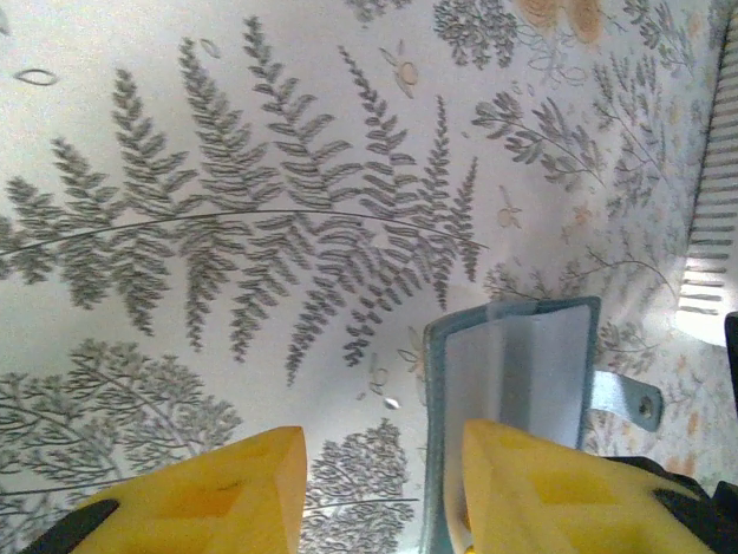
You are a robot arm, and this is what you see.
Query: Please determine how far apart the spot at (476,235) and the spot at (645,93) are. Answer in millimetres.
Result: 171 mm.
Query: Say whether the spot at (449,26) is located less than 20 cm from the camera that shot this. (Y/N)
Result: Y.
